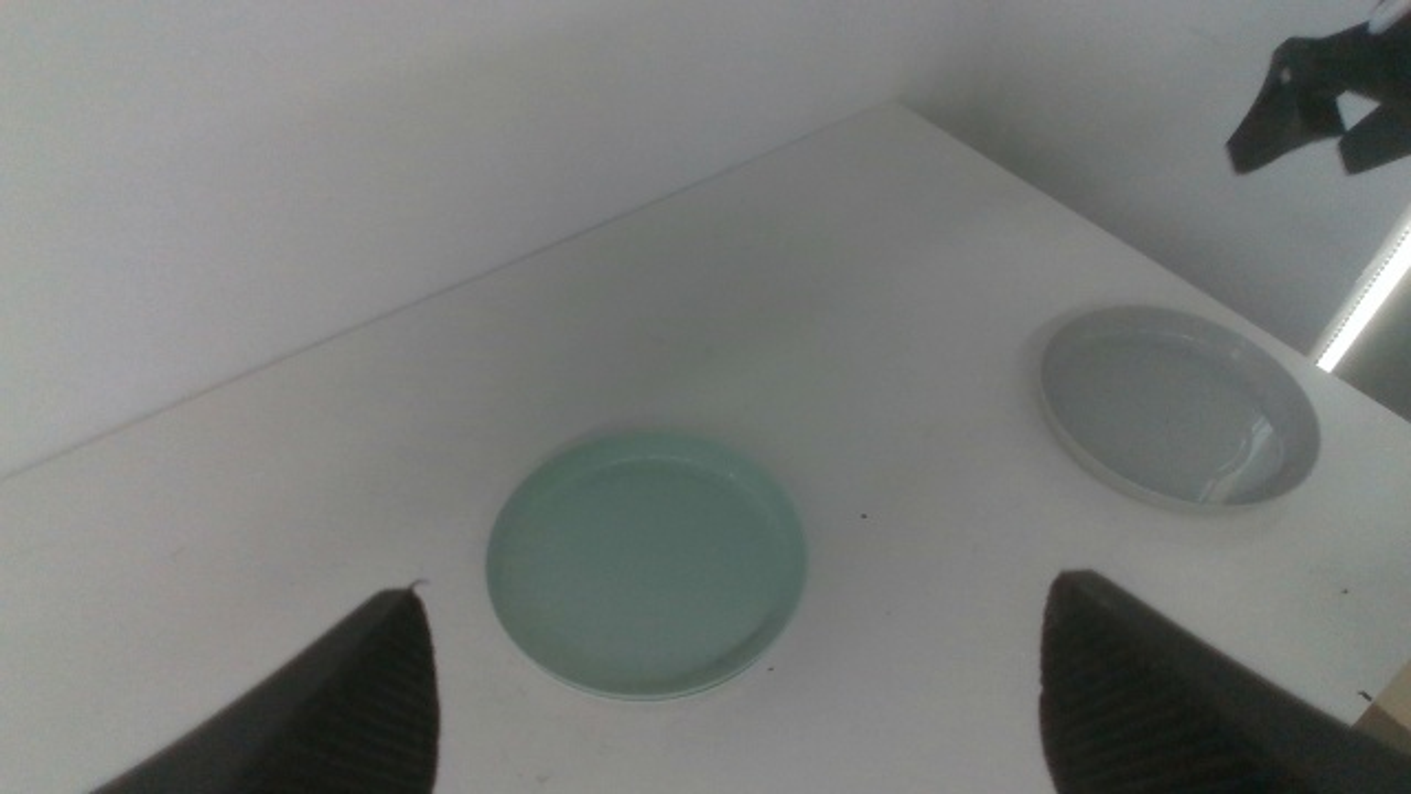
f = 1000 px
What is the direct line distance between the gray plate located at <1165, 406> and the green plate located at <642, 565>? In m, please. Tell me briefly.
Estimated: 0.381 metres.
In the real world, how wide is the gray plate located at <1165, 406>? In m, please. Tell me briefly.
That'd be about 0.181 metres.
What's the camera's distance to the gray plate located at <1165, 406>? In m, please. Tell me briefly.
About 0.694 metres from the camera.
